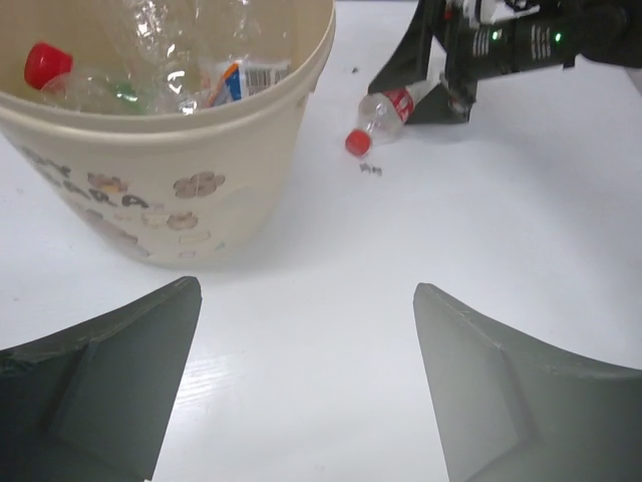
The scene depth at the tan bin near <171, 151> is 20.6 cm.
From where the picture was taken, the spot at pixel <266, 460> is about 35.1 cm away.
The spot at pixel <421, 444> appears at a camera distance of 38.4 cm.
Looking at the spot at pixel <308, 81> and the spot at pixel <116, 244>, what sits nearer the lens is the spot at pixel <308, 81>.
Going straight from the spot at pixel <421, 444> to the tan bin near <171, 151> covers 35.1 cm.
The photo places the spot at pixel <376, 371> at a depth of 40.3 cm.
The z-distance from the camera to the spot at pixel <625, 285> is 51.6 cm.
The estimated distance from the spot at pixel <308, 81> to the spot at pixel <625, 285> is 51.9 cm.
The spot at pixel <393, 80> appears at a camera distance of 44.7 cm.
